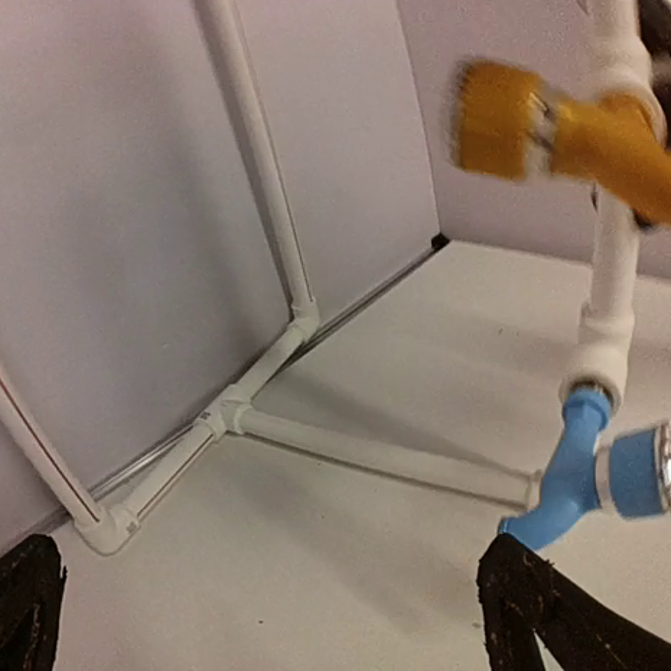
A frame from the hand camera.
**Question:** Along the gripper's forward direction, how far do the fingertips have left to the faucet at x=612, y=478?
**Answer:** ~53 millimeters.

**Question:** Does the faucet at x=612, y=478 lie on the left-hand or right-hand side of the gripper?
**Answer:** Right.

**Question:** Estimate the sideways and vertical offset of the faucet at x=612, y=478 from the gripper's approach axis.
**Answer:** Right by 136 millimeters and down by 40 millimeters.

